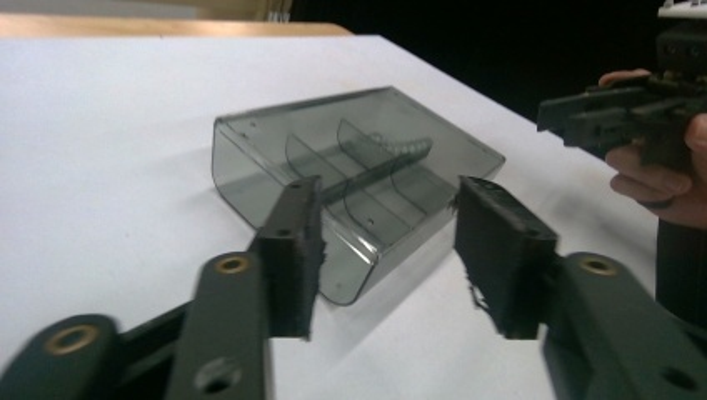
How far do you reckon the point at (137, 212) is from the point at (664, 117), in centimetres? Roughly 35.3 centimetres in a straight line.
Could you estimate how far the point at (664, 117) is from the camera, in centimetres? The camera is 25.7 centimetres from the point at (664, 117).
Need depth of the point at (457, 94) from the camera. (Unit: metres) I'd estimate 0.528 metres.
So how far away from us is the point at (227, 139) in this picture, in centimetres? Looks like 19.8 centimetres.
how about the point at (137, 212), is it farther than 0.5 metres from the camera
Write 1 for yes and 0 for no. 0
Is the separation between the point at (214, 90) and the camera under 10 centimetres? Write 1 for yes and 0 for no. 0
